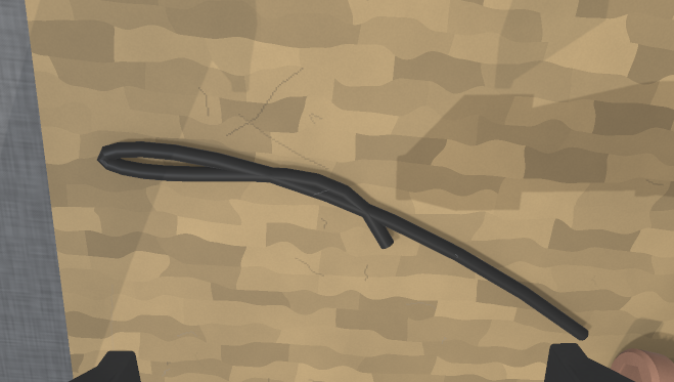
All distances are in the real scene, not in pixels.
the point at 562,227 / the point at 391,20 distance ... 11.3 centimetres.
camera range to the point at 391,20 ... 17.6 centimetres.
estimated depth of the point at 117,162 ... 18.8 centimetres.
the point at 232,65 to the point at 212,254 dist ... 8.1 centimetres.
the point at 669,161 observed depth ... 19.2 centimetres.
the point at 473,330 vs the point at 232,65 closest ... The point at 232,65.
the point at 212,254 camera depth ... 20.6 centimetres.
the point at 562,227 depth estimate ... 20.2 centimetres.
